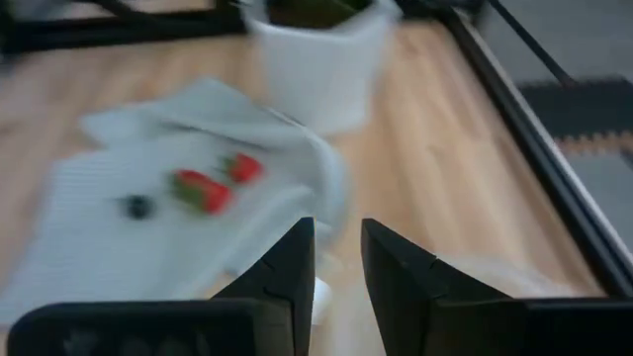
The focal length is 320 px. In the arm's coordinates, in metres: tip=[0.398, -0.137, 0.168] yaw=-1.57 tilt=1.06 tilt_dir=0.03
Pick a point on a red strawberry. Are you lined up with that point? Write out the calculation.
Red strawberry: at (244, 168)
Going straight down, the gripper lands at: (341, 349)
Error right in the picture ≈ -0.092 m
Error up in the picture ≈ 0.164 m
Picture right, in the arm's axes = (cos(yaw), sin(yaw)) = (cos(-1.57), sin(-1.57)) = (0.001, -1.000)
Picture up, in the arm's axes = (-sin(yaw), cos(yaw)) = (1.000, 0.001)
Move = error right × picture right + error up × picture up = -0.092 × (0.001, -1.000) + 0.164 × (1.000, 0.001) = (0.164, 0.092) m
Target = tip + move = (0.398, -0.137) + (0.164, 0.092) = (0.562, -0.045) m
Distance to move = √(0.164² + 0.092²) = 0.188 m
Lined up (within 0.02 m)? 0.188 ≥ 0.02, so no
